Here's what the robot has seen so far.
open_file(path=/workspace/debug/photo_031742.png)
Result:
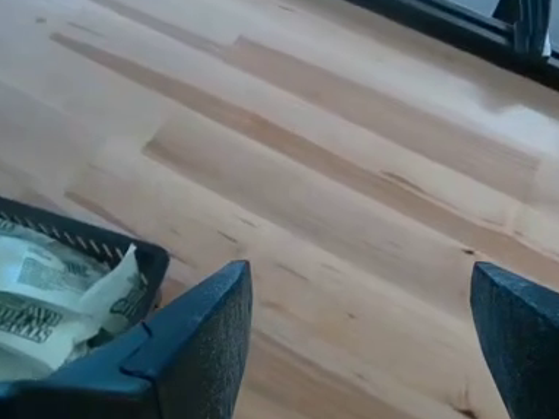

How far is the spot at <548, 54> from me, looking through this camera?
30.0 cm
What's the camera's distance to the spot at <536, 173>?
29.4 cm
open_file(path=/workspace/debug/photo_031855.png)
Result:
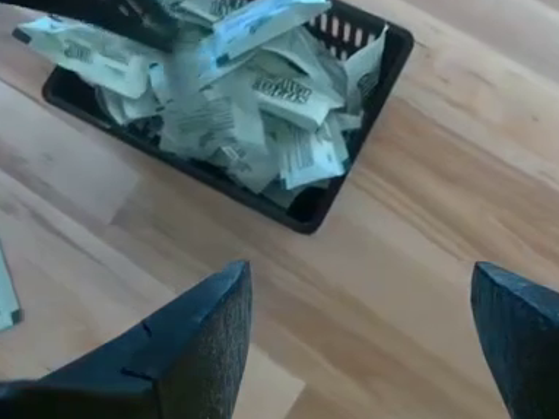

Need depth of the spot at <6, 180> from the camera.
30.1 cm
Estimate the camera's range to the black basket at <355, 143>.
22.6 cm
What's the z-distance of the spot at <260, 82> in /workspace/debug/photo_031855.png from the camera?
23.1 cm
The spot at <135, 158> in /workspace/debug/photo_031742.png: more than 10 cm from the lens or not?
yes
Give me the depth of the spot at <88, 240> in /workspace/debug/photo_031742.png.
23.0 cm
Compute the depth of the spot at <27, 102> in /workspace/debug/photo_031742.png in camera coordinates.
32.8 cm
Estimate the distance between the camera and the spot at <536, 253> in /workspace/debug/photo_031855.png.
25.0 cm
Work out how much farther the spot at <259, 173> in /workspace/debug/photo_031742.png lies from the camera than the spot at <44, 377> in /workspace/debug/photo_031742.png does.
8.9 cm
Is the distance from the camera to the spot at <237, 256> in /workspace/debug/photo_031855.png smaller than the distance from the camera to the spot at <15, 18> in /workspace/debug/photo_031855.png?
yes
